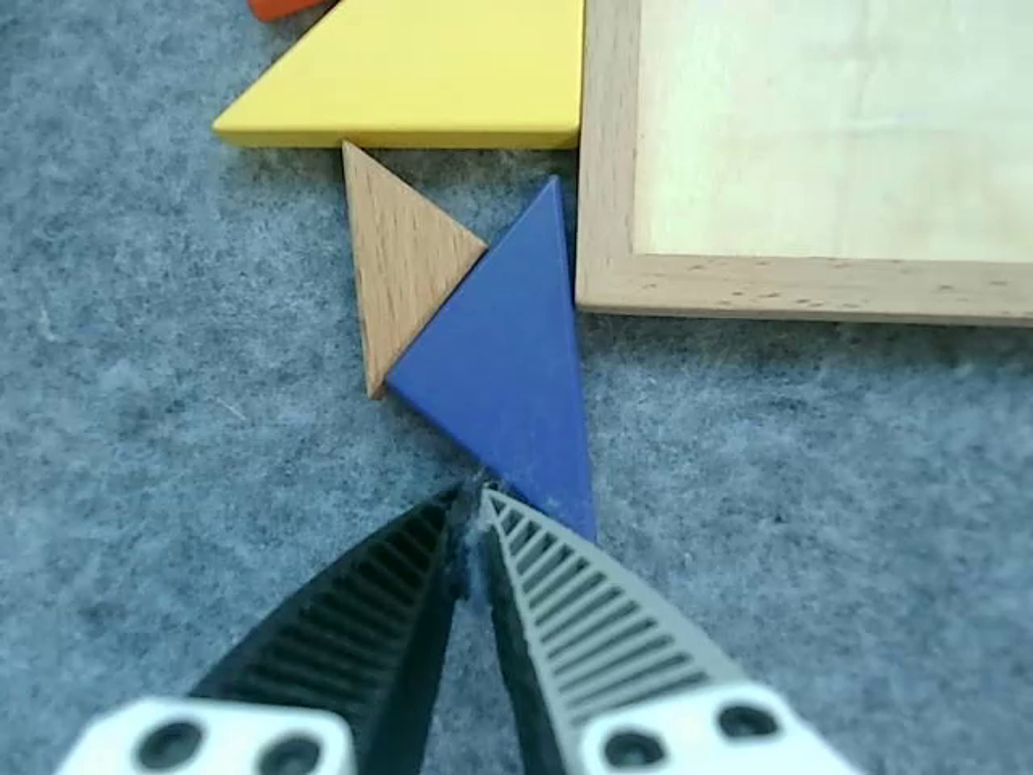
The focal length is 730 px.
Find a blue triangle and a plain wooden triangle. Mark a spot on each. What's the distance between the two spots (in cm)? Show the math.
Blue triangle: at (489, 370), depth ≈ 12.7 cm
Plain wooden triangle: at (414, 254), depth ≈ 13.0 cm
Gap across the image ≈ 2.5 cm
Depth gap = 13.0 - 12.7 = 0.3 cm
Total distance = √(gap across the image² + depth gap²) = √(2.5² + 0.3²) = 2.5 cm
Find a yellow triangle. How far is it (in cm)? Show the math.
Pixel: (410, 73)
Edge pixels: (263, 74), (580, 74)
Span in the image = 580 - 263 = 317 px
Real span ≈ 5.8 cm
Depth = focal length · real span / span in the image = 730 · 5.8 / 317 = 13.4 cm
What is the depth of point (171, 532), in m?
0.139
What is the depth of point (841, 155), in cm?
13.0
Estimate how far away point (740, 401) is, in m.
0.131
